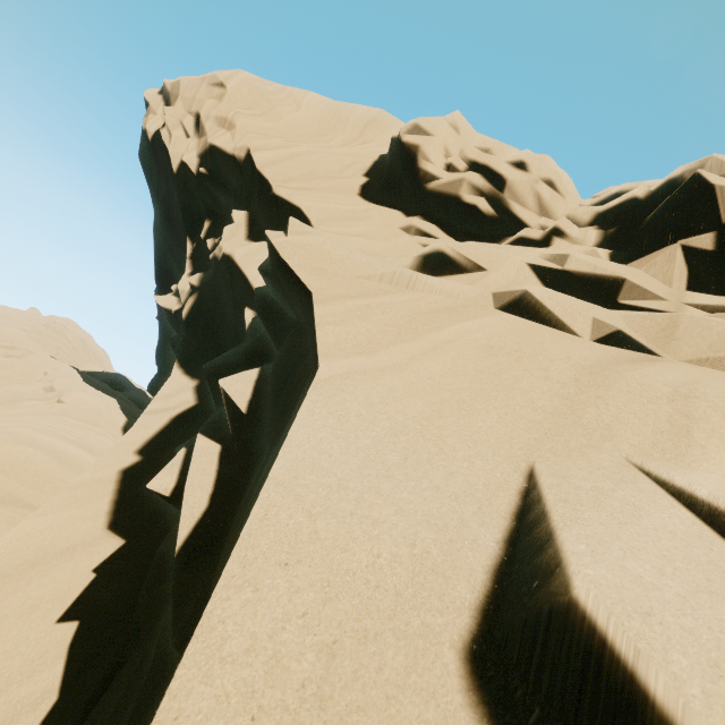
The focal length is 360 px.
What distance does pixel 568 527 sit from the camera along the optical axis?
0.86m

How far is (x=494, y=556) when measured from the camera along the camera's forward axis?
3.25 feet

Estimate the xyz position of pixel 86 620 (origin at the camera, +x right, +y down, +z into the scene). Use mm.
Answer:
(-3317, 3099, 4359)

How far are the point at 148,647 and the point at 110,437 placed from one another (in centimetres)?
924

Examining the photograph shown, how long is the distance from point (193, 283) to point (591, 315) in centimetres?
1073

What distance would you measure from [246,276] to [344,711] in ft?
27.7

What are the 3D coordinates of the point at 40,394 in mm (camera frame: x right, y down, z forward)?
(-10356, 1037, 11648)

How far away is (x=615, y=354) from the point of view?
2.69m

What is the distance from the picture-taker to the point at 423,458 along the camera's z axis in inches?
55.5

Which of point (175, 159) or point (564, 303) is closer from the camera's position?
point (564, 303)

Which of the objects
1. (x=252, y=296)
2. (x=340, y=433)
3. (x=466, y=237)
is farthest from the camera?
(x=466, y=237)

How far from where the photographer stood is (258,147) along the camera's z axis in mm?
12195

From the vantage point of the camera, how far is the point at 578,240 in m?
6.62

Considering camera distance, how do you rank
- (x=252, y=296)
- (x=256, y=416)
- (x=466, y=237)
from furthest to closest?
(x=466, y=237)
(x=252, y=296)
(x=256, y=416)

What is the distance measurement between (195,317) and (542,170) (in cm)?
976

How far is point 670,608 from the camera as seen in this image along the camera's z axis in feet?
2.05

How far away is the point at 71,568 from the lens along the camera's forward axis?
484 cm

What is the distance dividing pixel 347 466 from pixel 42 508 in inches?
259

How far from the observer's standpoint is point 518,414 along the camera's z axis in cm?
176

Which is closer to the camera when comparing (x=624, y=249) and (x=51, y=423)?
(x=624, y=249)

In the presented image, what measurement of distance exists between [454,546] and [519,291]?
3.27 m

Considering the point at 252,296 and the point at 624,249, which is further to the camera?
the point at 252,296

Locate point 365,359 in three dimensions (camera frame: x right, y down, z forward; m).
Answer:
(0.02, -0.02, 2.51)
